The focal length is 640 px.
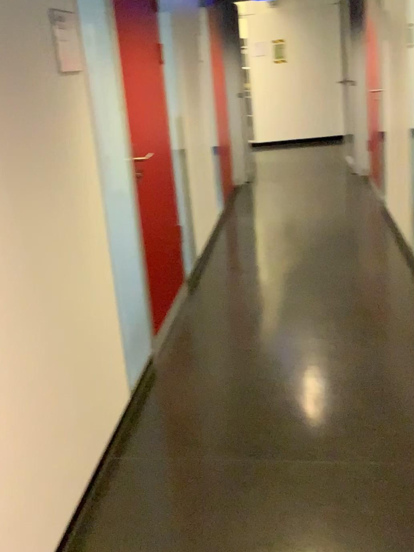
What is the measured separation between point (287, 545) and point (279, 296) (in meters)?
2.12

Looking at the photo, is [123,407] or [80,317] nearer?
[80,317]

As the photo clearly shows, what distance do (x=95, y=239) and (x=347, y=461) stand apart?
1280 millimetres

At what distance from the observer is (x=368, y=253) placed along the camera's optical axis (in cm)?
467

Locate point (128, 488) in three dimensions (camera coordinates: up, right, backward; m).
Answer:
(-0.76, -0.28, -2.38)

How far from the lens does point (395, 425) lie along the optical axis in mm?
2626

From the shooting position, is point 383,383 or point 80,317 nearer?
point 80,317

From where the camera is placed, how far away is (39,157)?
6.71 feet

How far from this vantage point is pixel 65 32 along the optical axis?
2.30m

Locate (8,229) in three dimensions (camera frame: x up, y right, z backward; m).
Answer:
(0.13, -0.57, -1.82)

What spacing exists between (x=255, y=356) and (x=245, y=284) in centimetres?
108

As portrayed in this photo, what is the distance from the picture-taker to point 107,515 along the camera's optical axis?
2248 mm

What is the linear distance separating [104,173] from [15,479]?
4.65ft

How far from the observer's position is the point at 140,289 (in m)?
3.27

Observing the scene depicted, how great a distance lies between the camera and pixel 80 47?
245 cm

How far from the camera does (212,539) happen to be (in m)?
2.11

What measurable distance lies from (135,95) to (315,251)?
2.07 m

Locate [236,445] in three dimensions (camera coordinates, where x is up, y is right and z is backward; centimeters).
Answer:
(-66, 11, -257)

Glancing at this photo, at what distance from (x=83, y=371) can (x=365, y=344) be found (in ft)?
5.13

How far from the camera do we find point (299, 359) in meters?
3.22
